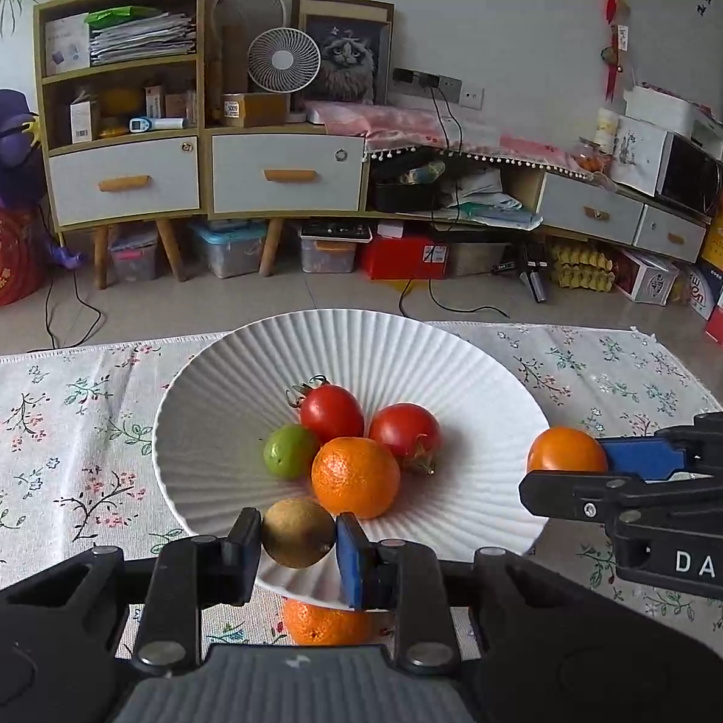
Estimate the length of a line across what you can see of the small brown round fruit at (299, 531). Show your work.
Actual size ≈ 2.3 cm
Endpoints: (299, 497), (299, 568)
Size in pixels = 568 - 497 = 71 px
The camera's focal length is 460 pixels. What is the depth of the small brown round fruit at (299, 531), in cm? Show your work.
Depth = focal length * actual size / size in pixels = 460 * 2.3 / 71 = 14.9 cm
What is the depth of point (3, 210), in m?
0.91
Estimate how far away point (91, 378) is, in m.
0.31
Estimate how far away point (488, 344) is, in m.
0.36
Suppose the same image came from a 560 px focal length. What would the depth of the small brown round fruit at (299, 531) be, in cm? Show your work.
Depth = focal length * actual size / size in pixels = 560 * 2.3 / 71 = 18.1 cm
